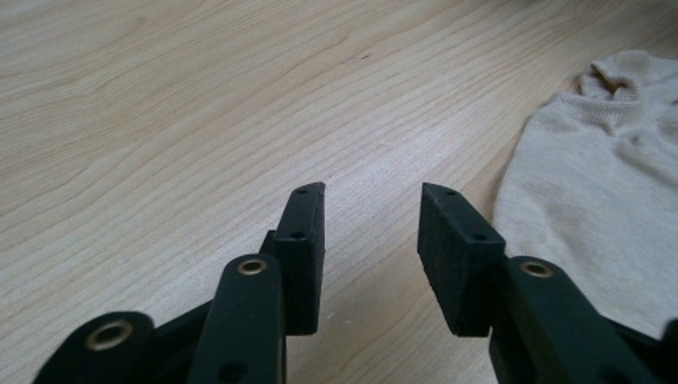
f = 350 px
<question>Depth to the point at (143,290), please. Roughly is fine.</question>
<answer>I'd say 14 cm.</answer>
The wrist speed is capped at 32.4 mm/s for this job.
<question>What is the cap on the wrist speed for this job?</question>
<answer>The wrist speed is capped at 32.4 mm/s.</answer>
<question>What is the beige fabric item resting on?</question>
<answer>The beige fabric item is resting on a light wood-grain surface.</answer>
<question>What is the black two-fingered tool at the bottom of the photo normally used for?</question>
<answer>Picking up and holding things</answer>
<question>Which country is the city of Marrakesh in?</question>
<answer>Marrakesh is in Morocco.</answer>
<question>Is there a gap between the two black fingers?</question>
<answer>Yes, there is</answer>
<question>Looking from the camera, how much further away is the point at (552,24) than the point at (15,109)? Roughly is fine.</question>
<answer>The gap is 4 cm.</answer>
